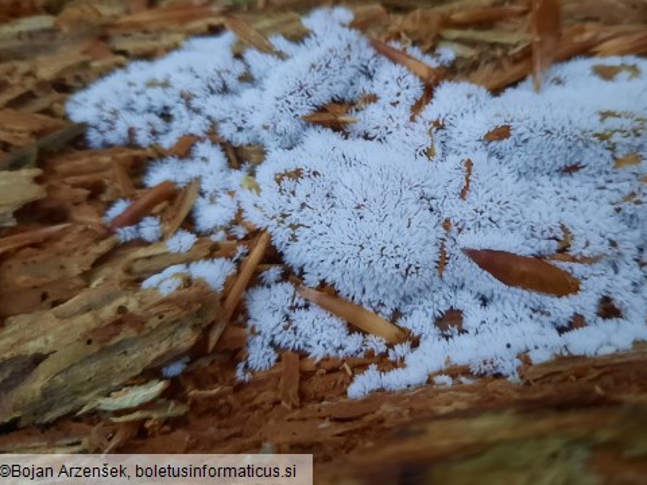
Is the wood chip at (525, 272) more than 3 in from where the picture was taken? yep
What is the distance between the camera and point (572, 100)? About 4.9 in from the camera.
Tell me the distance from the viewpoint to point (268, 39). It's roughly 5.3 in from the lens.
